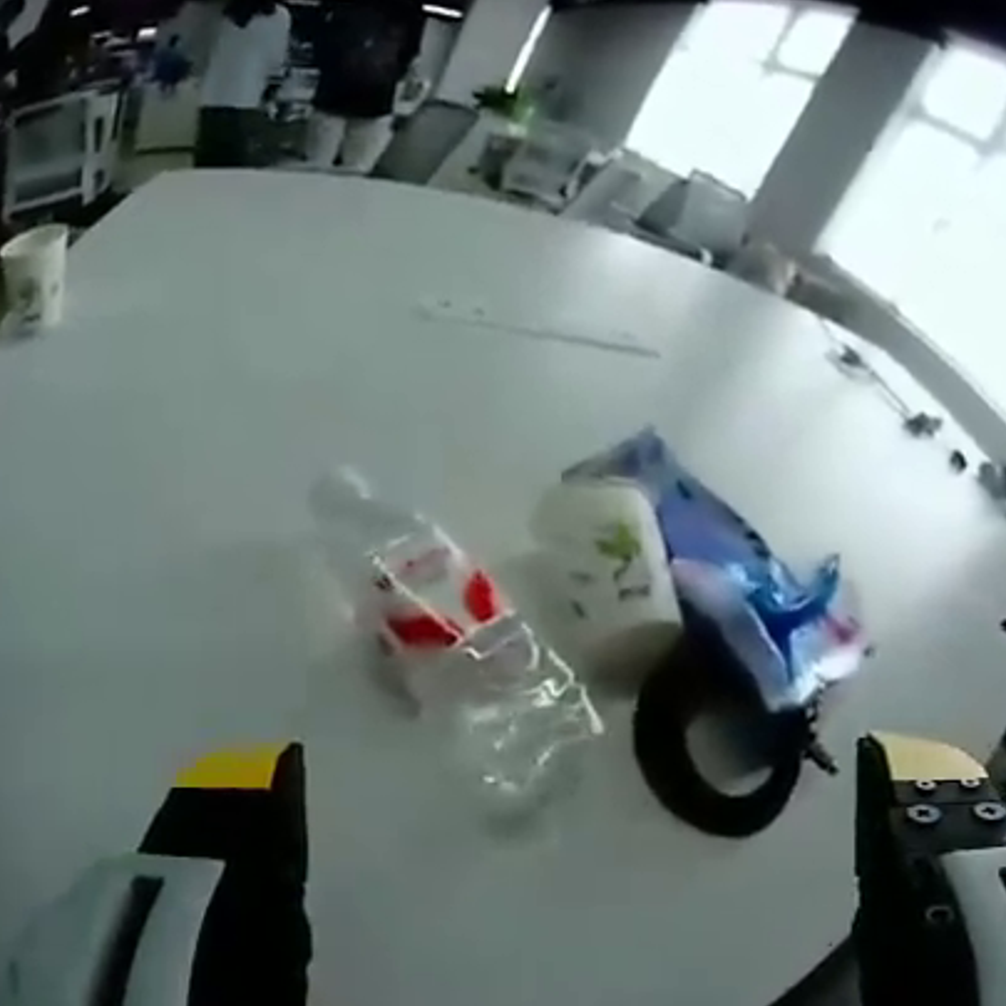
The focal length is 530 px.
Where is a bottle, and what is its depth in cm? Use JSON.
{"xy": [510, 706], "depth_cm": 23.9}
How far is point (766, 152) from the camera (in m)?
2.555
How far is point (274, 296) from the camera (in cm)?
40.5
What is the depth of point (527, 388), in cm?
44.3
